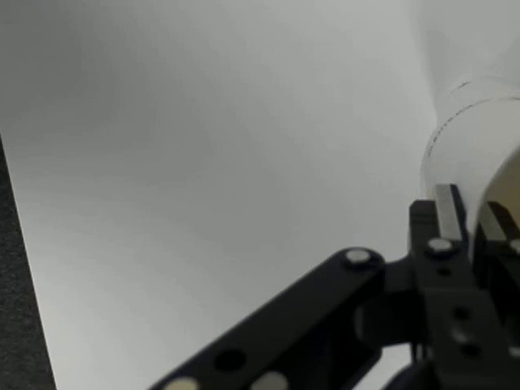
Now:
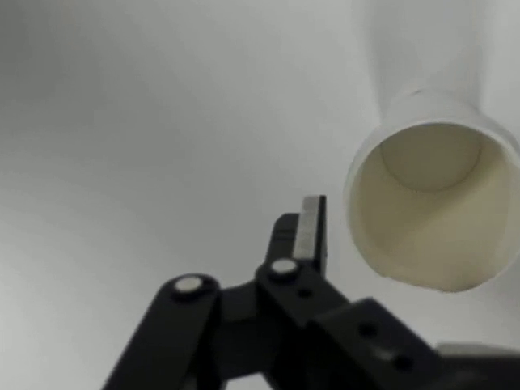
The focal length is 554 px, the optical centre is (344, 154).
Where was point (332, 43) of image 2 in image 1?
[386, 42]
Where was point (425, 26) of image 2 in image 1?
[476, 20]
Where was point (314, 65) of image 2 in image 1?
[369, 64]
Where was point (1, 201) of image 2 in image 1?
[69, 214]
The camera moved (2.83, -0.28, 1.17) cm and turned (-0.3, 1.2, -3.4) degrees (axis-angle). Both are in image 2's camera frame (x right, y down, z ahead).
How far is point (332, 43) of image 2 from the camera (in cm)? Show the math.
Match in image 1: (386, 42)
Lens distortion: small
Corrected for the turn = (386, 42) rotated by (0.3, -1.2, 3.4) degrees = (381, 41)
Disparity in x = 381 - 332 = 49 px
Pixels from centre = 381 - 344 = 37 px
Depth = (focal length × move right - pixels from centre × move ahead) / disparity = (554 × 2.83 - 37 × 1.17) / 49 = (1567.82 - 43.29) / 49 = 1524.53 / 49 = 31.1 cm
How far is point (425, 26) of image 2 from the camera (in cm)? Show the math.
Match in image 1: (476, 20)
Lens distortion: small
Corrected for the turn = (476, 20) rotated by (0.3, -1.2, 3.4) degrees = (472, 25)
Disparity in x = 472 - 425 = 47 px
Pixels from centre = 472 - 344 = 128 px
Depth = (focal length × move right - pixels from centre × move ahead) / disparity = (554 × 2.83 - 128 × 1.17) / 47 = (1567.82 - 149.76) / 47 = 1418.06 / 47 = 30.2 cm
